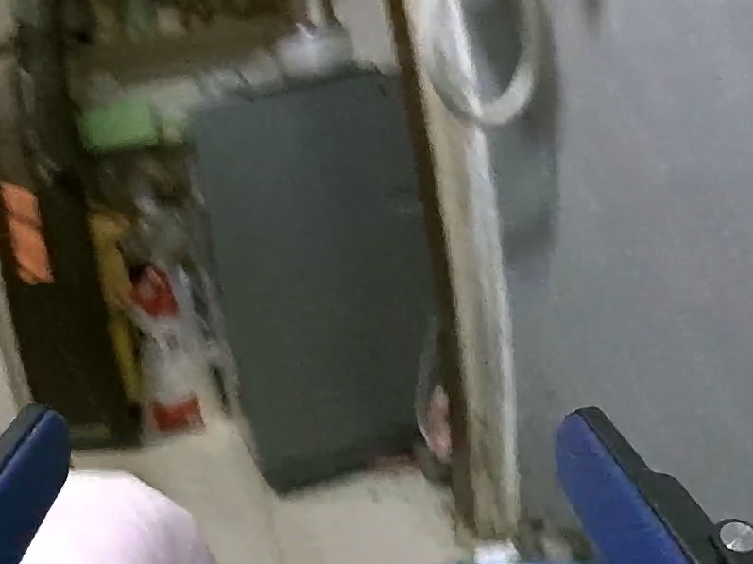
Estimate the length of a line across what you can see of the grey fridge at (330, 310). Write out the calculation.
Real span ≈ 82.6 cm
Opposite edges: (291, 86), (358, 467)
Span in the image = √((358 − 291)² + (467 − 86)²) = 387 px
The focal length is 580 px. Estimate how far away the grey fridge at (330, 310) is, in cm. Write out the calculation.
Depth = focal length × real span / span in the image = 580 × 82.6 / 387 = 123.8 cm
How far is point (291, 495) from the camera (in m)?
1.209
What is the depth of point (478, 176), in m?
0.812
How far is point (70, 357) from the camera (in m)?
1.521
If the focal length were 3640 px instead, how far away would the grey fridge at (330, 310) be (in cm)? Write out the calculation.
Depth = focal length × real span / span in the image = 3640 × 82.6 / 387 = 776.9 cm
